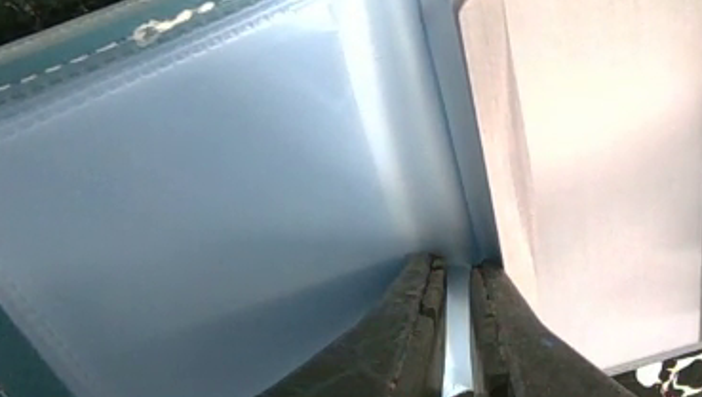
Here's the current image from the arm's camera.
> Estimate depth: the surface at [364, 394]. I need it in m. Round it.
Roughly 0.09 m.
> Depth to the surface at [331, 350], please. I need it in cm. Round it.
Roughly 10 cm.
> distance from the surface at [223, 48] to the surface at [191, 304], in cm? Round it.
Roughly 4 cm.
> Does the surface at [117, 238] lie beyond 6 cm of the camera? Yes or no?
Yes.
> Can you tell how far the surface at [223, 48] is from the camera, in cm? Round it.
Roughly 11 cm.
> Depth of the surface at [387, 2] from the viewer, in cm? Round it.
Roughly 11 cm.
